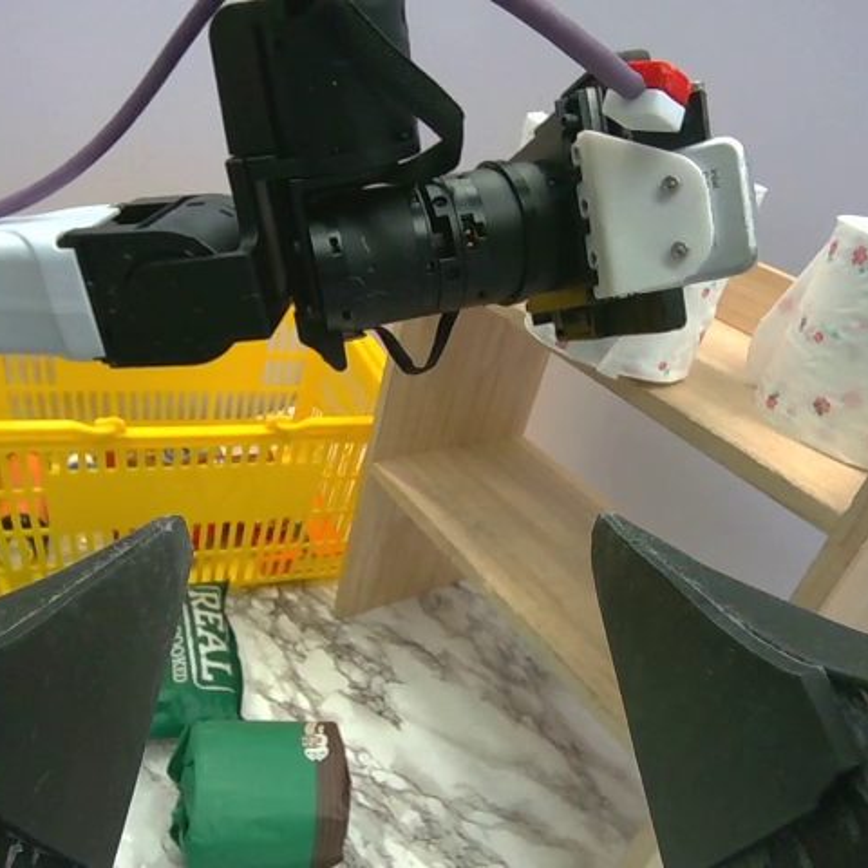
[request] Please say if the green package located at [263, 803] is on the left or right of the tool.
[reply] left
[request] Along the approach vector, what's the offset from the TCP to the green package located at [263, 803]?
[reply] ~1.6 in
